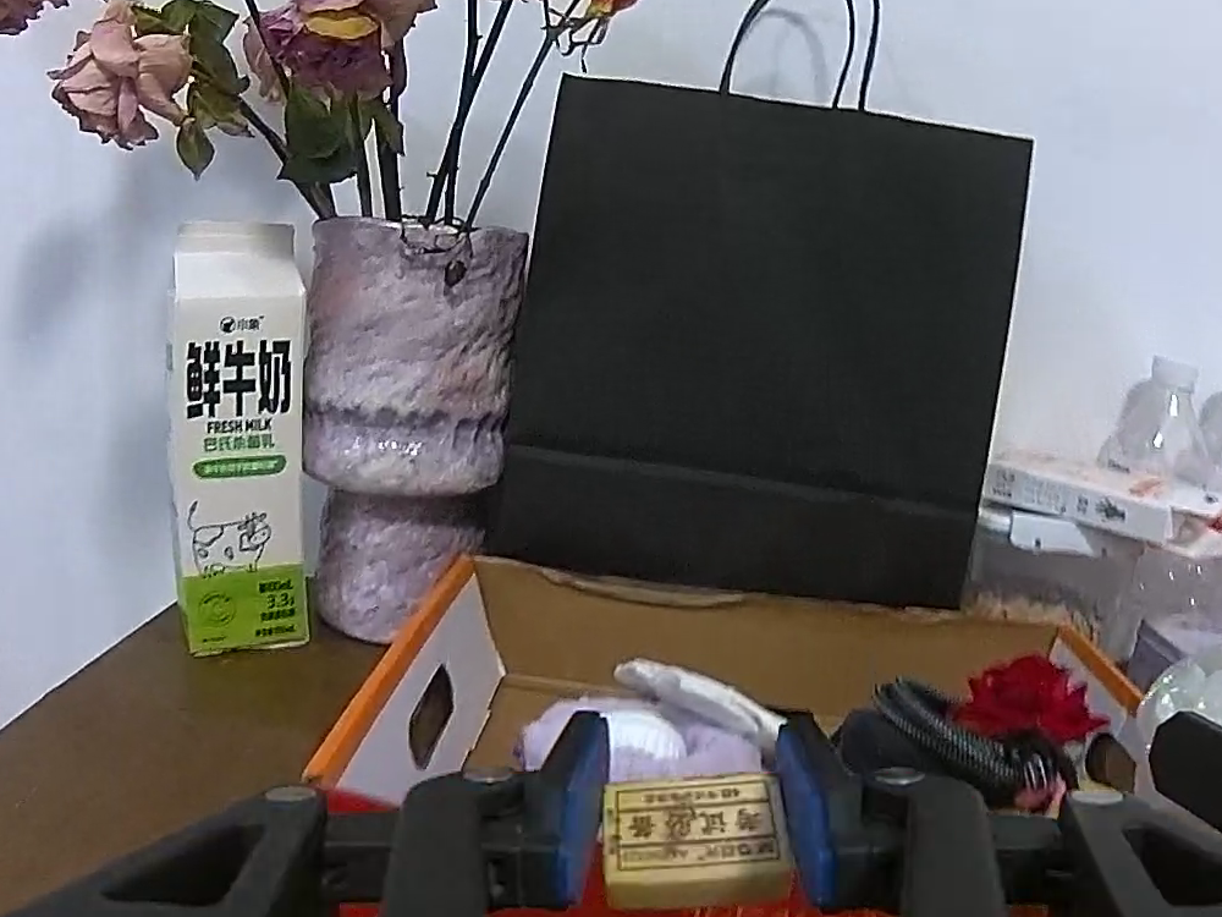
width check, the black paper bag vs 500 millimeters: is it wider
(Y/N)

N

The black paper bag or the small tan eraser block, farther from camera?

the black paper bag

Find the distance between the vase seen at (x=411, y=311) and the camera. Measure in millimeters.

about 446 millimeters

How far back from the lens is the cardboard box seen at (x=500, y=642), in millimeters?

about 472 millimeters

